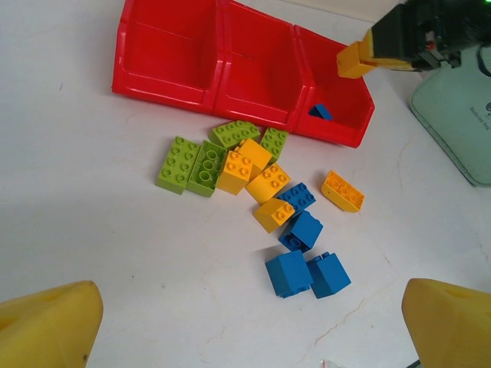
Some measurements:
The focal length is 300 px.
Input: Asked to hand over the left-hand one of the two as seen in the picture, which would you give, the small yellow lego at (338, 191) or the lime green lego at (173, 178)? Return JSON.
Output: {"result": "the lime green lego"}
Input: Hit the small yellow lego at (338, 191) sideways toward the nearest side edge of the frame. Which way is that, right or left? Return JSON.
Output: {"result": "right"}
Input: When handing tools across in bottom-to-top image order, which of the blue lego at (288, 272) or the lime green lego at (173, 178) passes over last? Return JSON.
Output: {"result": "the lime green lego"}
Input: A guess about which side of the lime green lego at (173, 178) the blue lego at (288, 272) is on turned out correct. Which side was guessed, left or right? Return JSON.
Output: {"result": "right"}
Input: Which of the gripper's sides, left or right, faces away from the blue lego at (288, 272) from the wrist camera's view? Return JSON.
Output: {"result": "left"}
